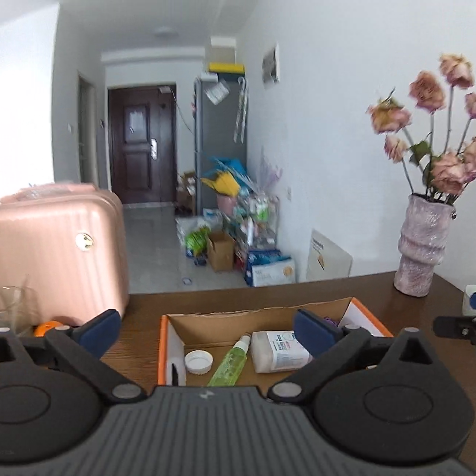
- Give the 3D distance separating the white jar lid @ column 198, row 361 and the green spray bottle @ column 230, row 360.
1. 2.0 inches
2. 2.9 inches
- 1
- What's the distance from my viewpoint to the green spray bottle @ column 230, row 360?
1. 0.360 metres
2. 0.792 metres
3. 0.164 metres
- 1
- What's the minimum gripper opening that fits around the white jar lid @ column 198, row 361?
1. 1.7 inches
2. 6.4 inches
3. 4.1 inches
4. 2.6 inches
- 1
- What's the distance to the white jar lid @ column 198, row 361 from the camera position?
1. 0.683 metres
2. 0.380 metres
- 2
